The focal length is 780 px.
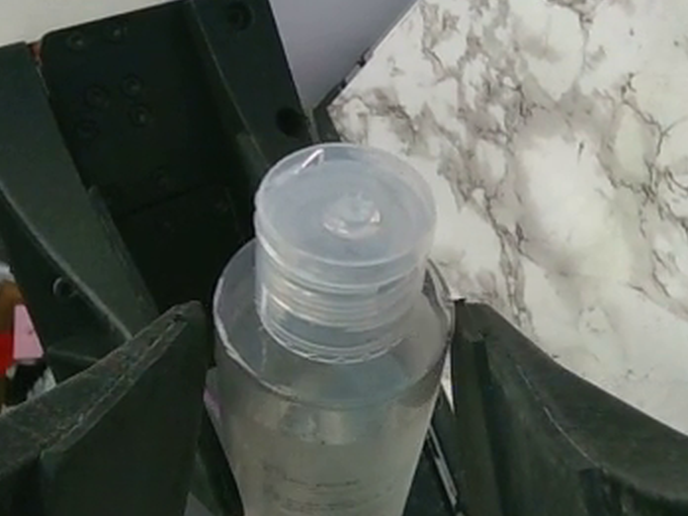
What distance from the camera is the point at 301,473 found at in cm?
13.5

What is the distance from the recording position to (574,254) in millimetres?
474

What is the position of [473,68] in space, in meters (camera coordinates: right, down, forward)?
(0.102, -0.150, 0.602)

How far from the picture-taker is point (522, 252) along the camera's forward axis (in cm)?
50.5

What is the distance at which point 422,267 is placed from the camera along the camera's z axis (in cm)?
11.5

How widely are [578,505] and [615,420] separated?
2.3 centimetres

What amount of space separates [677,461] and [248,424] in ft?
0.252

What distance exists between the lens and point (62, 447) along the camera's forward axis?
0.083 m

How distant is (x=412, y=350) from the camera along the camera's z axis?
0.124 meters

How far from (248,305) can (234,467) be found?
3.9 cm

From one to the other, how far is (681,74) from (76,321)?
1.294ft

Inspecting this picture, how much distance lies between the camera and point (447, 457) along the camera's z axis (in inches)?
19.66

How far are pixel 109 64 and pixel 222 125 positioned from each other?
0.109 feet

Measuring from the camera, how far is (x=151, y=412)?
113mm

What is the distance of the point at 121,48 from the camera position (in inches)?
7.91

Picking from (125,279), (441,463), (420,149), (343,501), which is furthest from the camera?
(420,149)

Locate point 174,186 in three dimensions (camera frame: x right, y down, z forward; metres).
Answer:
(-0.046, -0.020, 0.212)

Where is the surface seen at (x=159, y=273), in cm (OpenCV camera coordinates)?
(-5.0, 0.4, 21.4)

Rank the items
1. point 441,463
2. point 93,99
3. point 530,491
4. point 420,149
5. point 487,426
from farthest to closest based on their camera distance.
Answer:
point 420,149
point 441,463
point 93,99
point 487,426
point 530,491

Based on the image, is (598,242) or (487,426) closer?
(487,426)

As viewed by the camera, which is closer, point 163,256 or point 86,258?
point 86,258
